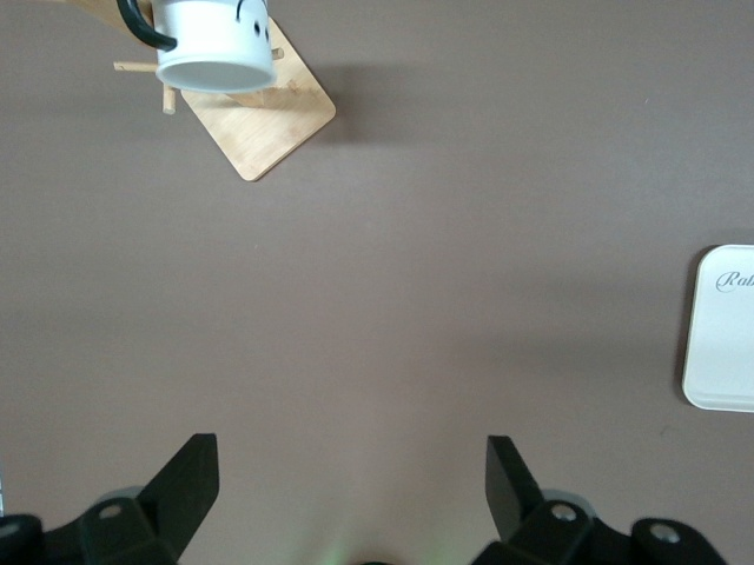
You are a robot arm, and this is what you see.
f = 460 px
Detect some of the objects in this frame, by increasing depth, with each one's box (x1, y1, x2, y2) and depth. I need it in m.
white mug: [118, 0, 276, 93]; 0.339 m
white plastic box: [683, 245, 754, 412]; 0.604 m
wooden mug rack: [53, 0, 336, 181]; 0.621 m

